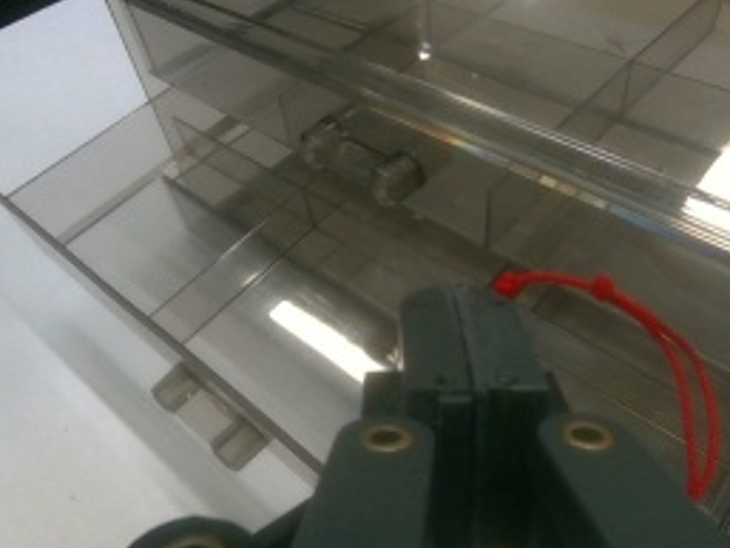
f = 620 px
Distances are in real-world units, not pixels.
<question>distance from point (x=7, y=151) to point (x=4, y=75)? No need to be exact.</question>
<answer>~86 mm.</answer>
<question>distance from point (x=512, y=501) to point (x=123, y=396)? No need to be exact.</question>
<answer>~181 mm.</answer>
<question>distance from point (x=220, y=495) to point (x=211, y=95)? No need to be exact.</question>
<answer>~126 mm.</answer>
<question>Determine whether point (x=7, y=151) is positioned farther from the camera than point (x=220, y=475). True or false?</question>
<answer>True.</answer>
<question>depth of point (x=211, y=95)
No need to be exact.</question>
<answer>~200 mm.</answer>
